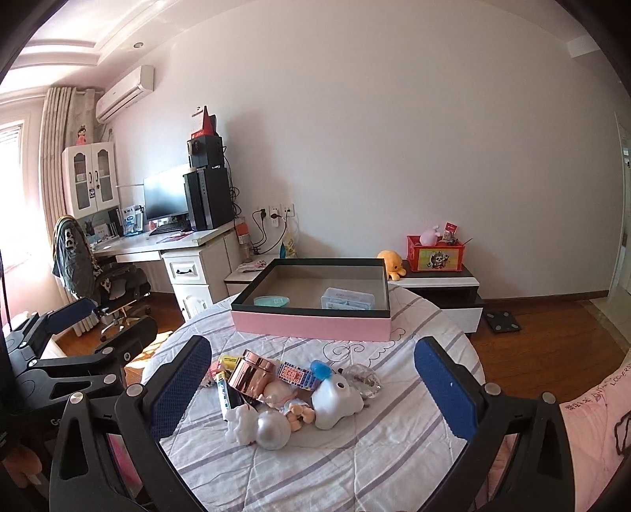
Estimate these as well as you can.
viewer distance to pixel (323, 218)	5.1 feet
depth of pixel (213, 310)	1.7 feet
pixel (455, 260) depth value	4.1 feet
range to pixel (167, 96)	4.5 feet
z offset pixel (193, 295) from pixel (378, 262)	2.4 feet
